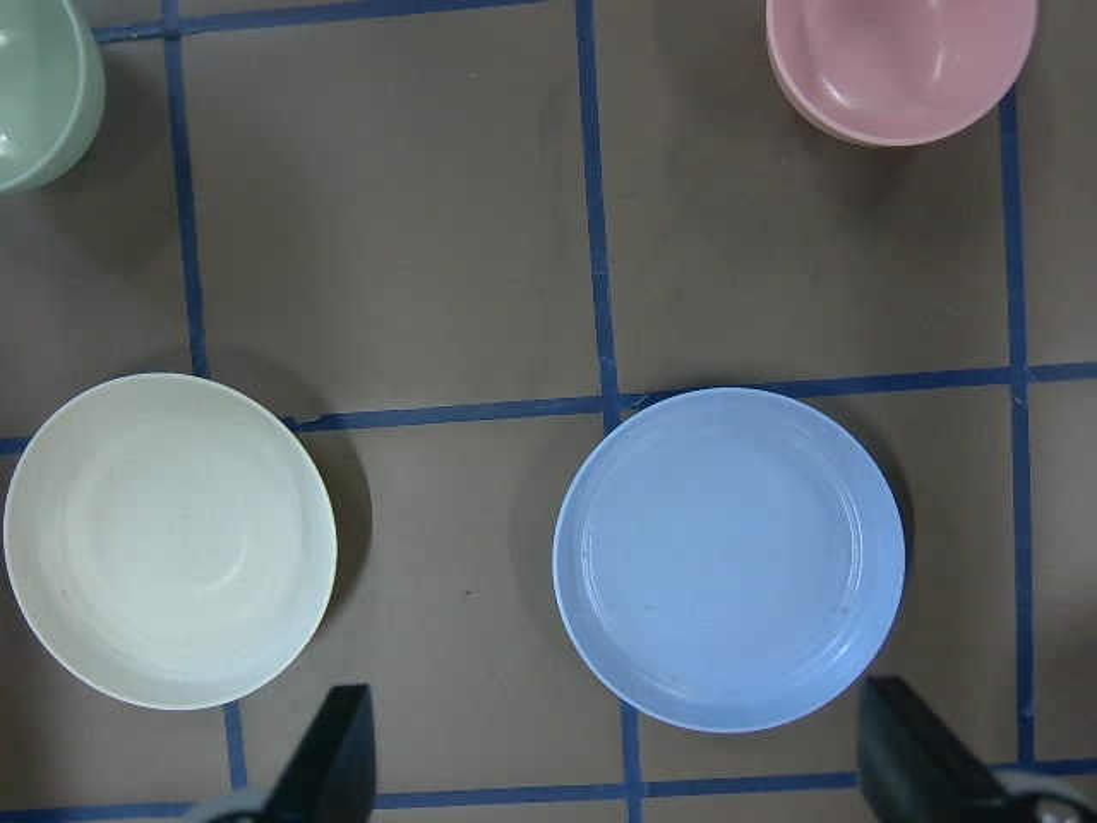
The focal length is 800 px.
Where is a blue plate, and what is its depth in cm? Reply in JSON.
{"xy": [727, 558], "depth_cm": 47.4}
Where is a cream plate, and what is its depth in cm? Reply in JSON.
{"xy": [167, 540], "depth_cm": 48.4}
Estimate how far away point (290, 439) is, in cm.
45.5
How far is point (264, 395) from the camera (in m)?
0.481
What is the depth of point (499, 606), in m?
0.484
